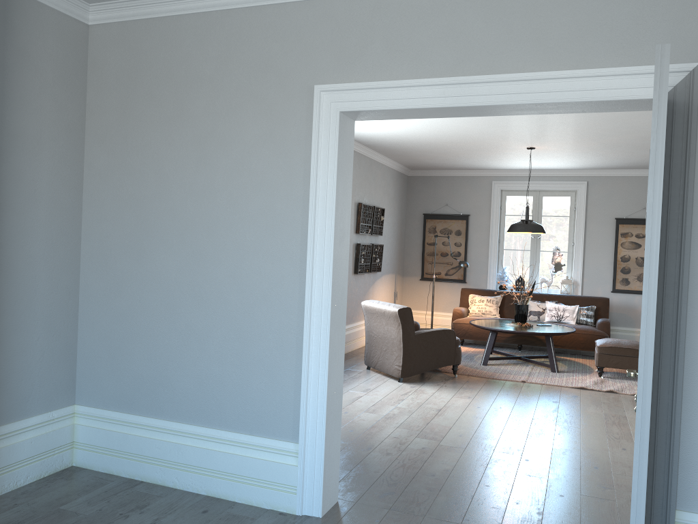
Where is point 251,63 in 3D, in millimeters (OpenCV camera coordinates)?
(-521, -1046, 3245)

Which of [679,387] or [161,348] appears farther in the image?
[161,348]

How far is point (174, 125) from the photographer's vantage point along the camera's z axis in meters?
3.42

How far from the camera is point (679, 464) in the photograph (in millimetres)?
2519

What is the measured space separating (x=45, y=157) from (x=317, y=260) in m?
1.68

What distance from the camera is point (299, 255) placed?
3.15 meters

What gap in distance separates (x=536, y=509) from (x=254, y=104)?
2.68 m

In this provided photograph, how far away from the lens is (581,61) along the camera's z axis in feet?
8.71

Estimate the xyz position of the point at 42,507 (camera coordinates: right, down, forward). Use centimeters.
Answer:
(-155, 126, 306)

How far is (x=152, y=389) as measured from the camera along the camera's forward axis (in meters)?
3.48

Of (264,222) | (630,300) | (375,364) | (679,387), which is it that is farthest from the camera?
(630,300)

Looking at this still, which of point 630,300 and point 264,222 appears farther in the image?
point 630,300

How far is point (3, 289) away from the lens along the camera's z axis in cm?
319

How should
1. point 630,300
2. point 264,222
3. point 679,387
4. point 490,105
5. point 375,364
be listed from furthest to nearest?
1. point 630,300
2. point 375,364
3. point 264,222
4. point 490,105
5. point 679,387

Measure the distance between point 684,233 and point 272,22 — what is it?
7.34 feet

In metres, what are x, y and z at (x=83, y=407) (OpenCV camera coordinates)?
(-1.60, 0.90, 3.65)

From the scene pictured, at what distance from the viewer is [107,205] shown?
11.8 feet

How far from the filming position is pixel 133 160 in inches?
139

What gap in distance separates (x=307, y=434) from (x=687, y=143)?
2196 mm

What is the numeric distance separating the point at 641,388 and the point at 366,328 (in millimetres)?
5062

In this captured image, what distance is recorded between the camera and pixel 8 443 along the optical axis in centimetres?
323

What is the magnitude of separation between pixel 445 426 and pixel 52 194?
3.28 m

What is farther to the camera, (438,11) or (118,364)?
(118,364)
